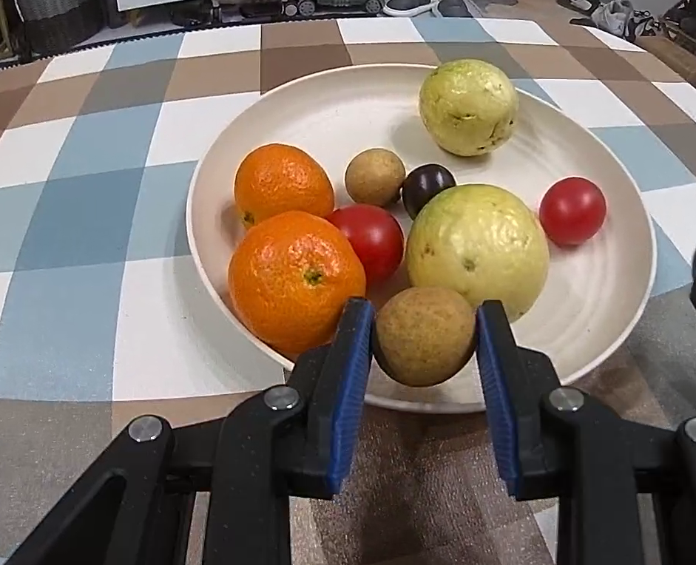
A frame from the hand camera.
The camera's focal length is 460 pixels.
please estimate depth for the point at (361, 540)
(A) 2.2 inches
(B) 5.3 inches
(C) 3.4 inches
B
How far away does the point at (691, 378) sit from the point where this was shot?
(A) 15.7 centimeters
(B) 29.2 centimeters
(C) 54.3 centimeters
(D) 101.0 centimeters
A
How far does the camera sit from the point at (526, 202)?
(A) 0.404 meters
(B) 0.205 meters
B
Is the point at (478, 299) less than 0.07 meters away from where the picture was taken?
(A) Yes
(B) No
B
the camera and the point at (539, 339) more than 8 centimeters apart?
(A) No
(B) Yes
B
